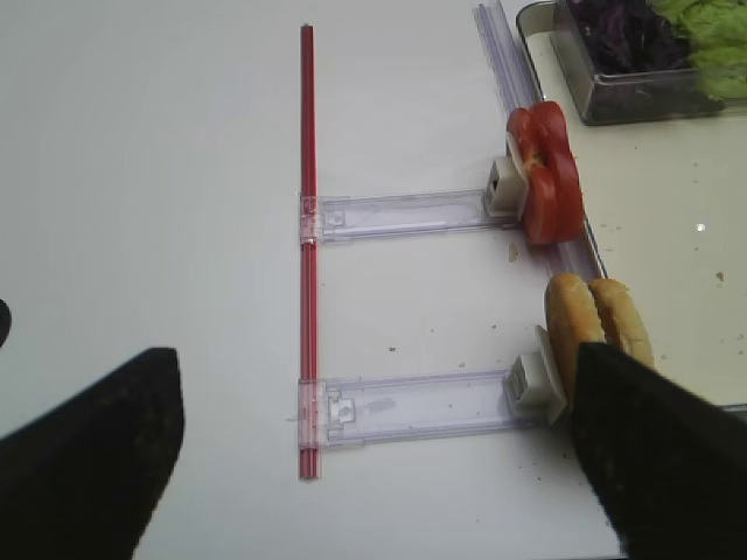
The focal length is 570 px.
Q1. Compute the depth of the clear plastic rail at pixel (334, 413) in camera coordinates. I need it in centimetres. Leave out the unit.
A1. 33.1

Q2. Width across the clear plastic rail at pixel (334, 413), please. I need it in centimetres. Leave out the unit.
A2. 3.5

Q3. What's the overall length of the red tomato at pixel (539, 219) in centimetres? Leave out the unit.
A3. 4.7

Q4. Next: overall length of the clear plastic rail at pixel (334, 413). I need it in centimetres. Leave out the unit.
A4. 12.1

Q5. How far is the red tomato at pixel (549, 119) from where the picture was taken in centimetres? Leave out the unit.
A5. 35.5

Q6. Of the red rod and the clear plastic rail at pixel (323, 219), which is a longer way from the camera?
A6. clear plastic rail

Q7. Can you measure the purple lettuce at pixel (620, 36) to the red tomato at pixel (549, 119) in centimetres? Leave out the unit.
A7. 17.8

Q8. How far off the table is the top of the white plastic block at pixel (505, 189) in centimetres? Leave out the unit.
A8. 4.7

